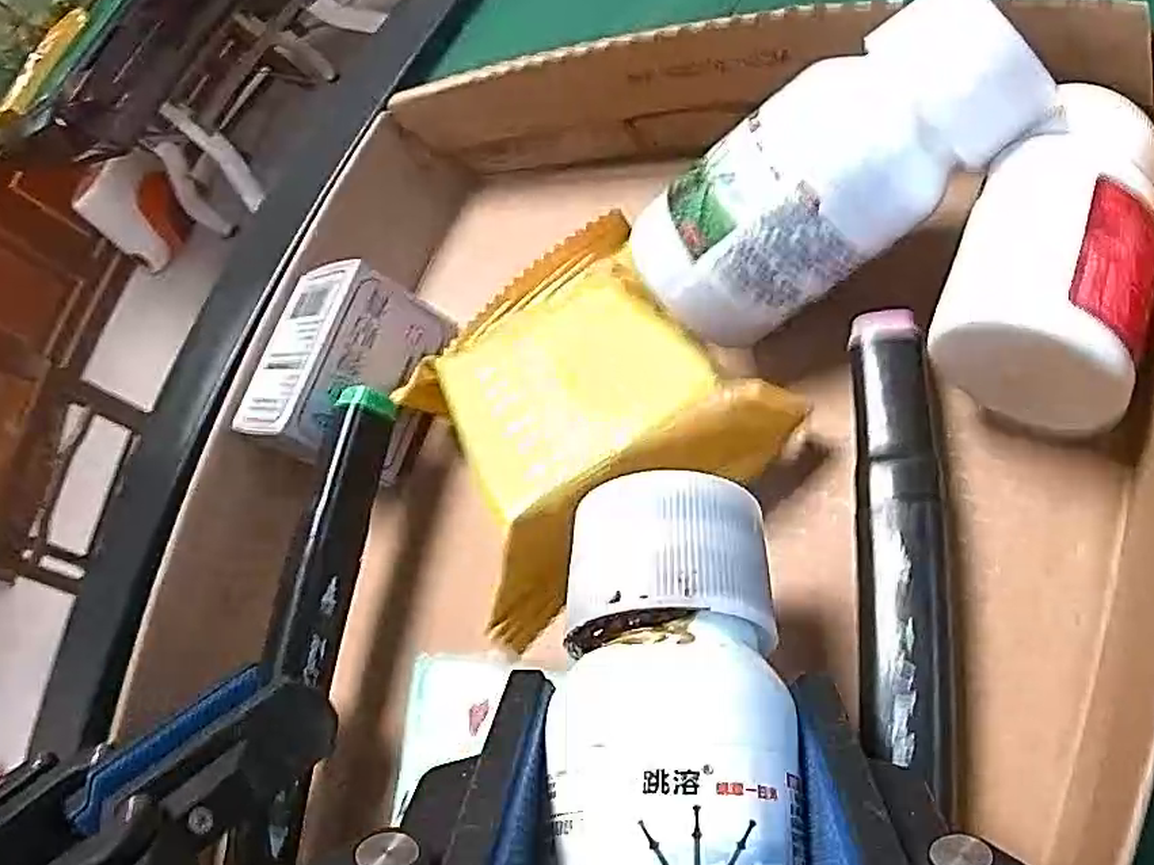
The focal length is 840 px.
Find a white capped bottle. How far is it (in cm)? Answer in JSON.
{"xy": [677, 846], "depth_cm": 8.6}
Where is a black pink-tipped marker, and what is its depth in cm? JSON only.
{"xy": [901, 616], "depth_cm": 11.6}
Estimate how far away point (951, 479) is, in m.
0.135
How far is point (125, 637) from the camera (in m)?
0.236
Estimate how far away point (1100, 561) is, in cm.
11.9
